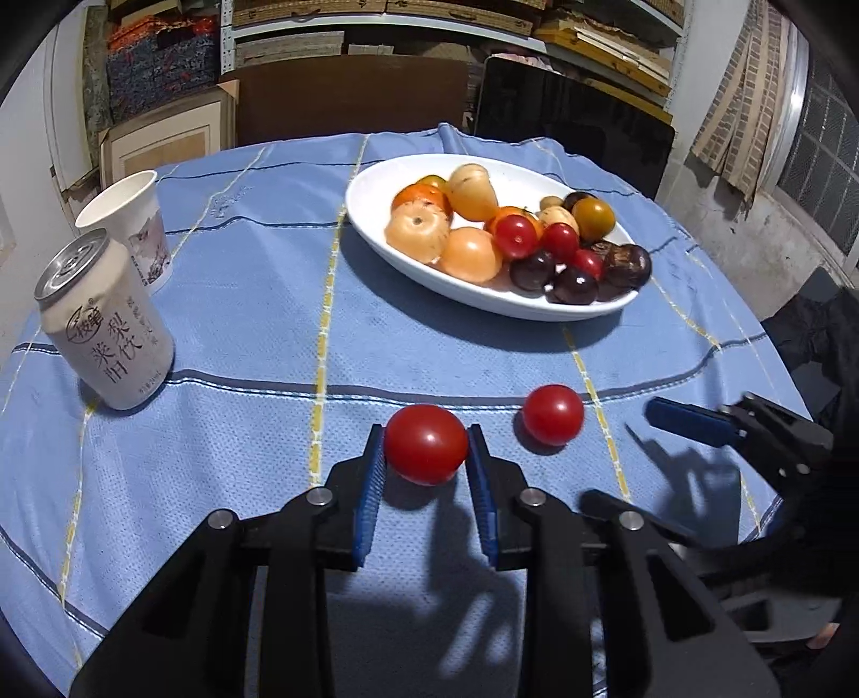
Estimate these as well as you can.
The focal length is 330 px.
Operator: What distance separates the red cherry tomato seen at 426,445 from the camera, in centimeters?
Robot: 10.5 cm.
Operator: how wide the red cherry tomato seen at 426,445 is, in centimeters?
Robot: 2.9 cm.
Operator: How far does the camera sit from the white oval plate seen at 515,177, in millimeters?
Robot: 330 mm.
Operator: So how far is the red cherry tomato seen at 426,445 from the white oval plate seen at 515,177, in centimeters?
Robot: 33.9 cm.
